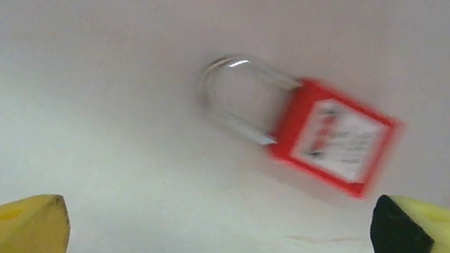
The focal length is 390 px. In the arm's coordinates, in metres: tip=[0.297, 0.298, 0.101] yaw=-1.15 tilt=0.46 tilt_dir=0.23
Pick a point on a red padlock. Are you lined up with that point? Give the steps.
Red padlock: at (335, 135)
Spot straight below the gripper: (203, 143)
Offset right in the picture ≈ 0.057 m
Offset up in the picture ≈ 0.007 m
Picture right, in the arm's axes = (cos(yaw), sin(yaw)) = (cos(-1.15), sin(-1.15)) = (0.408, -0.913)
Picture up, in the arm's axes = (-sin(yaw), cos(yaw)) = (0.913, 0.408)
Move = offset right × picture right + offset up × picture up = 0.057 × (0.408, -0.913) + 0.007 × (0.913, 0.408) = (0.030, -0.049) m
Goal = tip + move = (0.297, 0.298) + (0.030, -0.049) = (0.327, 0.249) m
Length of the move = √(0.030² + (-0.049)²) = 0.057 m
Lined up (within 0.02 m)? 0.057 ≥ 0.02, so no
